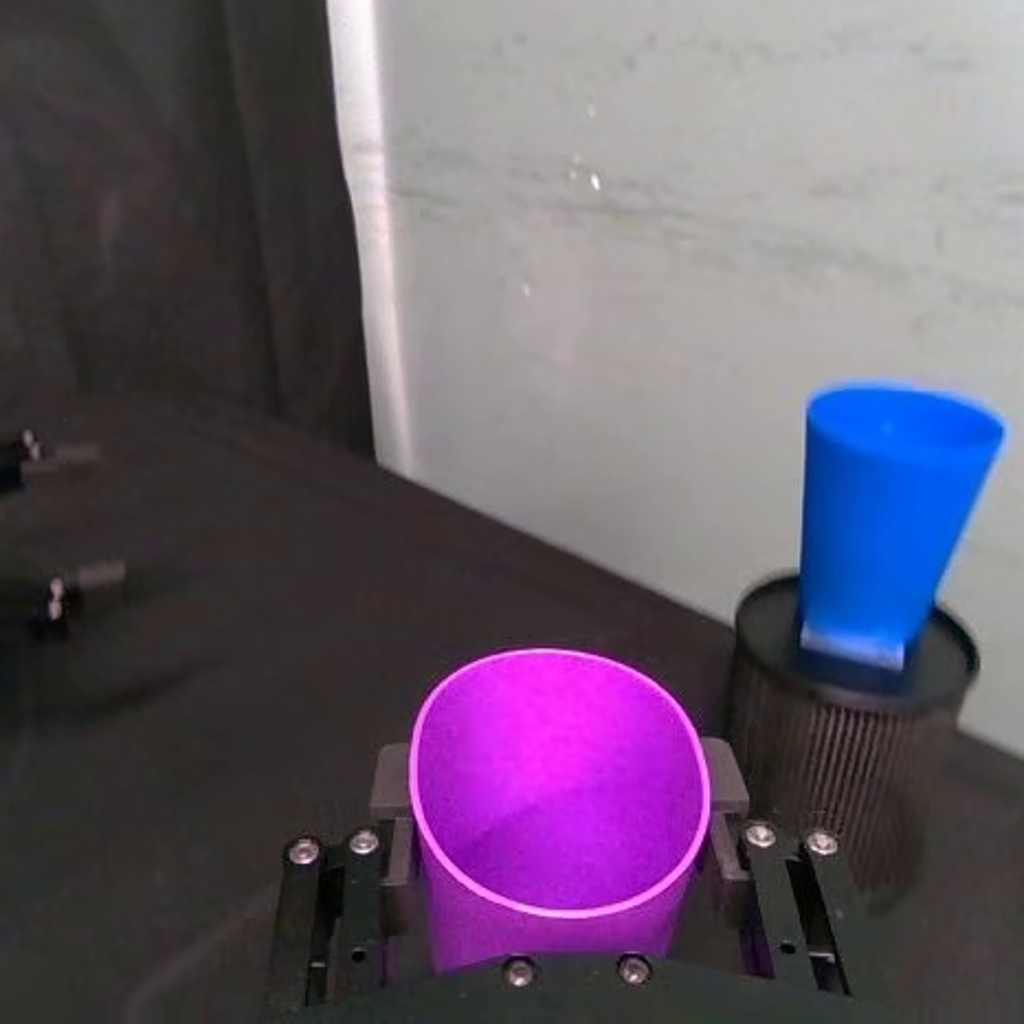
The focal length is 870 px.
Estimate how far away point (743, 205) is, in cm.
68.0
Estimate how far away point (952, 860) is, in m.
0.340
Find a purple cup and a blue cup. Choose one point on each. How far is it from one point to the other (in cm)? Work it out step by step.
Purple cup: at (559, 765), depth ~ 17.2 cm
Blue cup: at (899, 458), depth ~ 26.7 cm
Difference across the image ~ 13.1 cm
Depth difference = 26.7 - 17.2 = 9.5 cm
Total distance = sqrt(difference across the image**2 + depth difference**2) = sqrt(13.1**2 + 9.5**2) = 16.2 cm
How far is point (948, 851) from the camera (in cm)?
34.3
